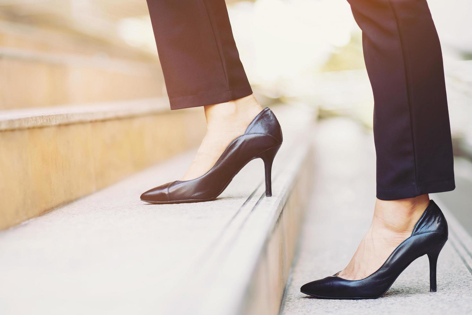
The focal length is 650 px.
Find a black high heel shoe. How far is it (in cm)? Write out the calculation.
Position in the image: (393, 265)
Edge pixels: (310, 295), (446, 230)
Size in pixels = √((446 - 310)² + (295 - 230)²) = 151 px
True size ≈ 23.0 cm
Distance = focal length · true size / size in pixels = 650 · 23.0 / 151 = 99.0 cm
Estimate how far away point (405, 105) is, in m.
0.928
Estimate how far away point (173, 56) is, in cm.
107.7
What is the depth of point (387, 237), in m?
0.987
